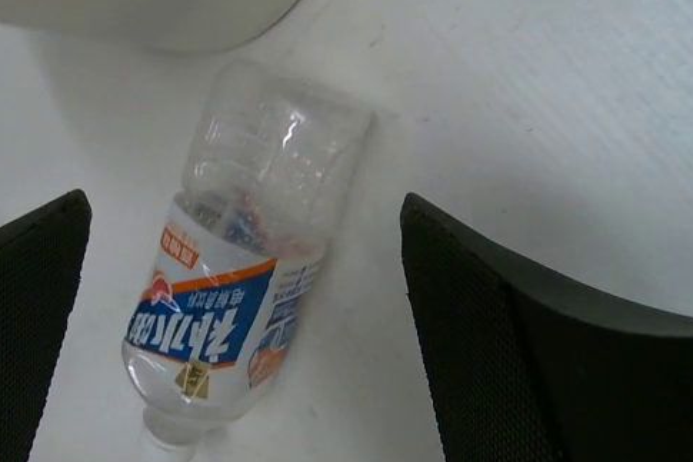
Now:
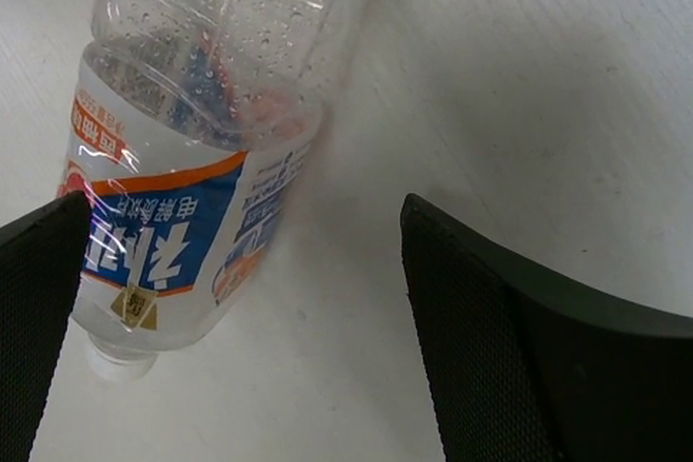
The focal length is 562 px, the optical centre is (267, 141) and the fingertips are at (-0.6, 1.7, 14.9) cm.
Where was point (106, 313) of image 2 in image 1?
[170, 387]
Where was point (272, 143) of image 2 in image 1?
[293, 256]
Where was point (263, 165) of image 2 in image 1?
[287, 270]
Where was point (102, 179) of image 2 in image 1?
[179, 281]
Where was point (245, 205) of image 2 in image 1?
[274, 299]
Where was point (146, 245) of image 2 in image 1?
[207, 326]
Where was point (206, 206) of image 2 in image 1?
[249, 297]
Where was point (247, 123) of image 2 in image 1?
[277, 241]
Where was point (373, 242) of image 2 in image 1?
[366, 345]
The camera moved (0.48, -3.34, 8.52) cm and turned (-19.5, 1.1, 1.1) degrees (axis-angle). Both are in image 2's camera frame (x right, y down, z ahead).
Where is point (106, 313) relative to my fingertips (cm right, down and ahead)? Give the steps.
Match in image 1: (170, 387)
Lens distortion: small
With the camera's turn undone = (170, 387) rotated by (19.5, -1.1, -1.1) degrees = (170, 184)
Parallax in y = 184 − 313 = -129 px
Pixels from centre = 184 − 141 = 43 px
Depth = (focal length × move down − pixels from centre × move ahead) ÷ parallax = (562 × (-3.34) − 43 × 8.52) ÷ (-129) = (-1877.08 − 366.36) ÷ (-129) = -2243.44 ÷ (-129) = 17.4 cm
Right of the camera = (x − centre x) × depth ÷ focal length = (106 − 267) × 17.4 ÷ 562 = -5.0 cm
Down from the camera = (y − centre y) × depth ÷ focal length = (313 − 141) × 17.4 ÷ 562 = 5.3 cm
From the fingertips = (right, down, depth) − fingertips = (-5.0, 5.3, 17.4) − (-0.6, 1.7, 14.9) = (-4.4, 3.6, 2.5) cm
Would the fingertips close on that exact spot? no
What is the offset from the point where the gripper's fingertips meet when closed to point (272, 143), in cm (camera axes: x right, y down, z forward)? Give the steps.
Match in image 1: (293, 256)
Lens distortion: small
With the camera's turn undone = (293, 256) rotated by (19.5, -1.1, -1.1) degrees = (282, 62)
Parallax in y = 62 − 143 = -81 px
Pixels from centre = 62 − 141 = -79 px
Depth = (focal length × move down − pixels from centre × move ahead) ÷ parallax = (562 × (-3.34) − (-79) × 8.52) ÷ (-81) = (-1877.08 − (-673.08)) ÷ (-81) = -1204 ÷ (-81) = 14.9 cm
Right of the camera = (x − centre x) × depth ÷ focal length = (272 − 267) × 14.9 ÷ 562 = 0.1 cm
Down from the camera = (y − centre y) × depth ÷ focal length = (143 − 141) × 14.9 ÷ 562 = 0.1 cm
From the fingertips = (right, down, depth) − fingertips = (0.1, 0.1, 14.9) − (-0.6, 1.7, 14.9) = (0.7, -1.6, 0.0) cm
Would the fingertips close on that exact spot? maybe
